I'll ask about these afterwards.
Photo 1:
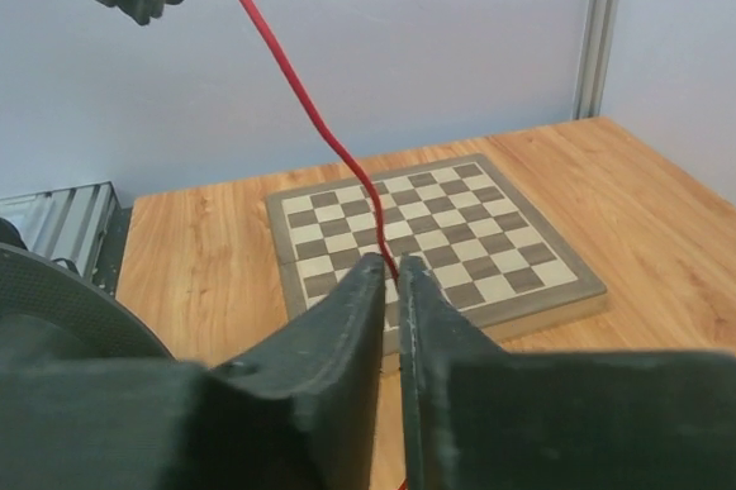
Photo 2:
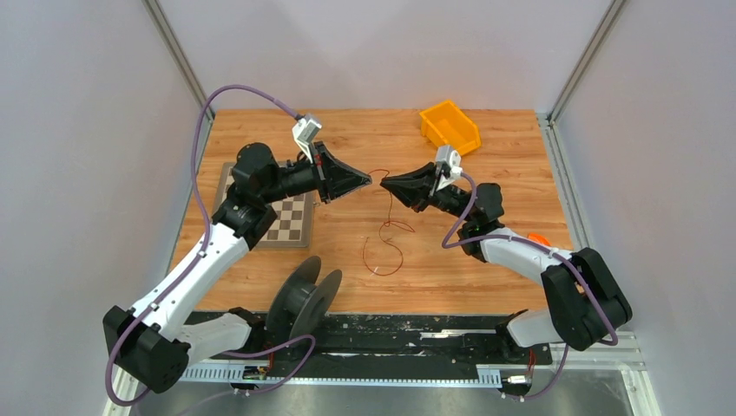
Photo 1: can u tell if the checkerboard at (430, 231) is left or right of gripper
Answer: right
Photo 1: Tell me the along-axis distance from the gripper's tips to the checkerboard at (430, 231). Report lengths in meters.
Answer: 0.272 metres
